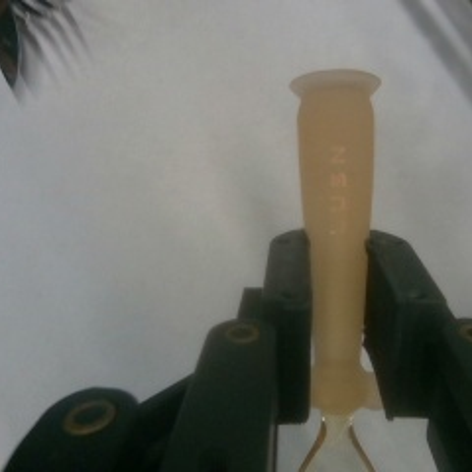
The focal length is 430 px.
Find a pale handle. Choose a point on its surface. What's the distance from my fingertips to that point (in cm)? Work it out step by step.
Where the fingertips would meet: at (332, 261), depth: about 11.2 cm
Pale handle: at (335, 93), depth: about 8.0 cm
Ahead = object depth - fingertip depth = 8.0 - 11.2 = -3.2 cm
Right of the fingertips: about -0.2 cm
Down from the fingertips: about -3.3 cm
Straight-line distance = sqrt(ahead^2 + right^2 + down^2) = sqrt((-3.2)^2 + (-0.2)^2 + (-3.3)^2) = 4.6 cm
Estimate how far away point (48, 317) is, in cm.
15.7
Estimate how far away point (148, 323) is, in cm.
15.6
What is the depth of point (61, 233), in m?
0.163
